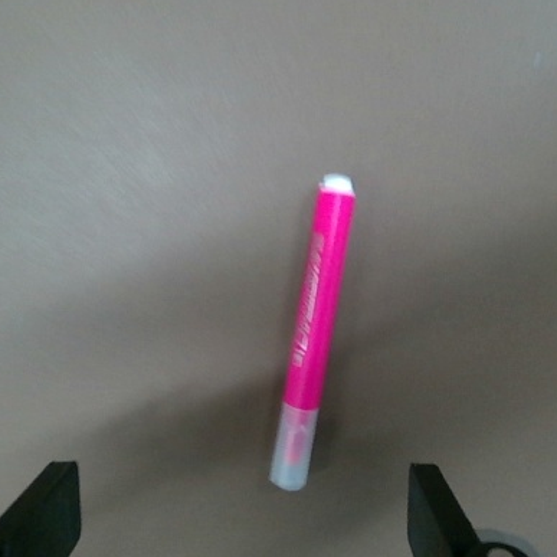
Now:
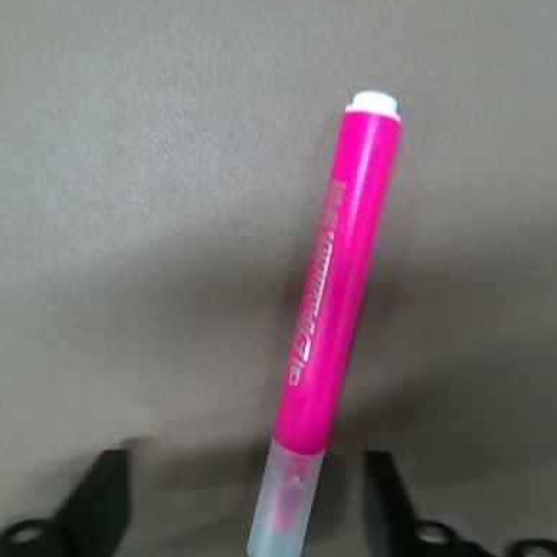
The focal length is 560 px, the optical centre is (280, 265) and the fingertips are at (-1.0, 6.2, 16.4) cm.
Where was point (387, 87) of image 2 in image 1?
[345, 170]
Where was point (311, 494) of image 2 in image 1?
[312, 436]
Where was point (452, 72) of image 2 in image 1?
[386, 159]
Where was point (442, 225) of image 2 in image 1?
[387, 263]
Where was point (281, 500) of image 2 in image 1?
[292, 441]
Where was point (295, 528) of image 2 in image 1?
[302, 461]
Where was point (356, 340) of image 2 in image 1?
[335, 337]
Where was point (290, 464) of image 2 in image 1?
[298, 417]
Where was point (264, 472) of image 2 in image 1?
[279, 423]
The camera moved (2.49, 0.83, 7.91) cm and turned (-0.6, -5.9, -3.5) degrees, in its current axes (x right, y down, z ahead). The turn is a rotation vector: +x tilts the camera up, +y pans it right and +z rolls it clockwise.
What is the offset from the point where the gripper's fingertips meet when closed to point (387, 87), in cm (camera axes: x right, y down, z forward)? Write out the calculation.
In image 1: (345, 170)
Lens distortion: small
With the camera's turn undone = (345, 170) rotated by (0.6, 5.9, 3.5) degrees = (411, 168)
Shift in y = 168 - 87 = 81 px
Pixels from centre = 168 - 265 = -97 px
Depth = (focal length * move down - pixels from centre * move ahead) / shift = (560 * 0.83 - (-97) * 7.91) / 81 = (464.8 - (-767.27)) / 81 = 1232.07 / 81 = 15.2 cm
Right of the camera = (x - centre x) * depth / focal length = (387 - 280) * 15.2 / 560 = 2.9 cm
Down from the camera = (y - centre y) * depth / focal length = (87 - 265) * 15.2 / 560 = -4.8 cm
From the fingertips = (right, down, depth) - fingertips = (2.9, -4.8, 15.2) - (-1.0, 6.2, 16.4) = (3.9, -11.0, -1.2) cm
Between the fingers? no
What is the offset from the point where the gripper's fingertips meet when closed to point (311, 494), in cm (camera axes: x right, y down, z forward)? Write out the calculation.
In image 1: (312, 436)
Lens distortion: small
With the camera's turn undone = (312, 436) rotated by (0.6, 5.9, 3.5) degrees = (360, 435)
Shift in y = 435 - 494 = -59 px
Pixels from centre = 435 - 265 = 170 px
Depth = (focal length * move down - pixels from centre * move ahead) / shift = (560 * 0.83 - 170 * 7.91) / (-59) = (464.8 - 1344.7) / (-59) = -879.9 / (-59) = 14.9 cm
Right of the camera = (x - centre x) * depth / focal length = (311 - 280) * 14.9 / 560 = 0.8 cm
Down from the camera = (y - centre y) * depth / focal length = (494 - 265) * 14.9 / 560 = 6.1 cm
From the fingertips = (right, down, depth) - fingertips = (0.8, 6.1, 14.9) - (-1.0, 6.2, 16.4) = (1.8, -0.1, -1.5) cm
Between the fingers? yes
